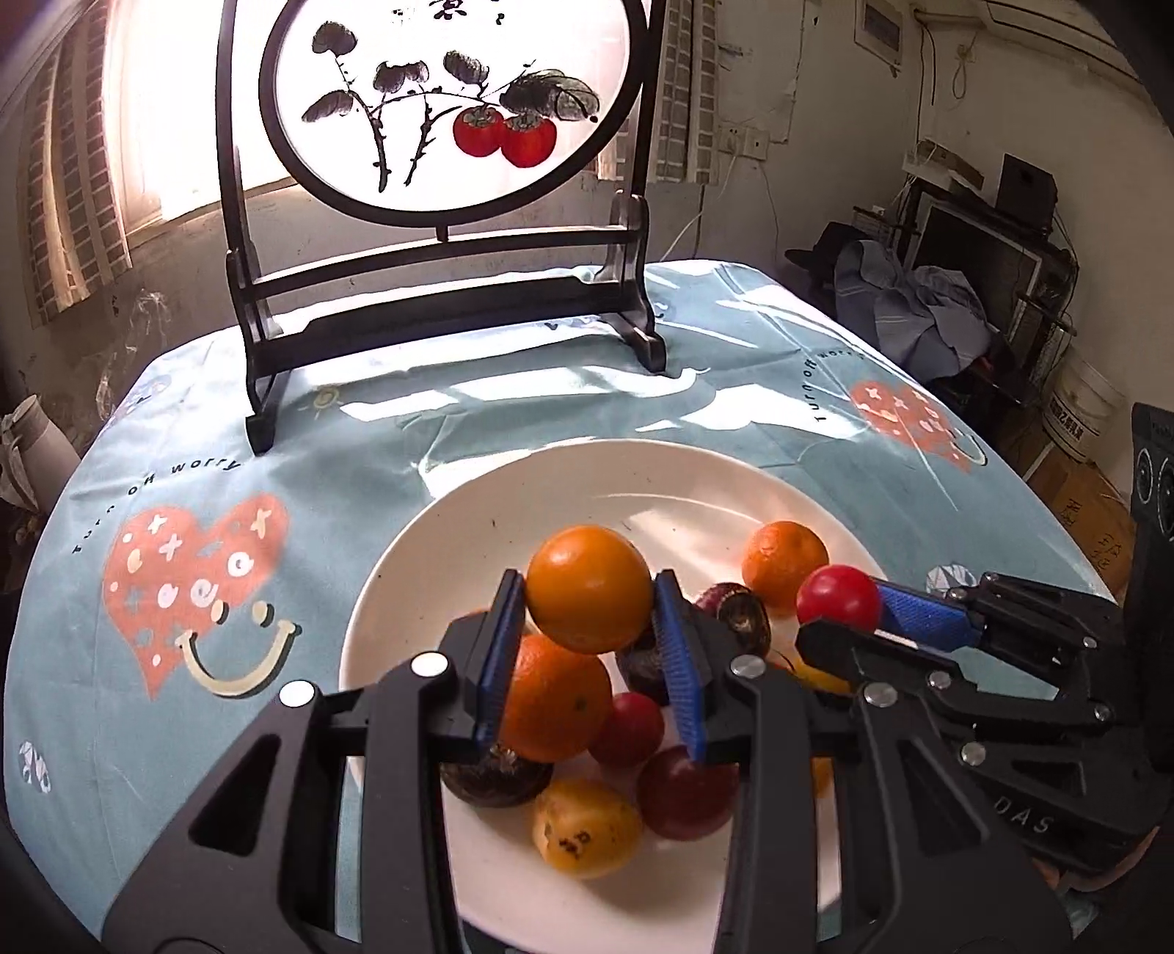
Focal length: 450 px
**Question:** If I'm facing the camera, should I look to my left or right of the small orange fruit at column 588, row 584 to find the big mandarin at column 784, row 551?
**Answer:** Left.

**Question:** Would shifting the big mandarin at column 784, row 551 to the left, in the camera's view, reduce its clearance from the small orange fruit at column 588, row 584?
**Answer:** Yes.

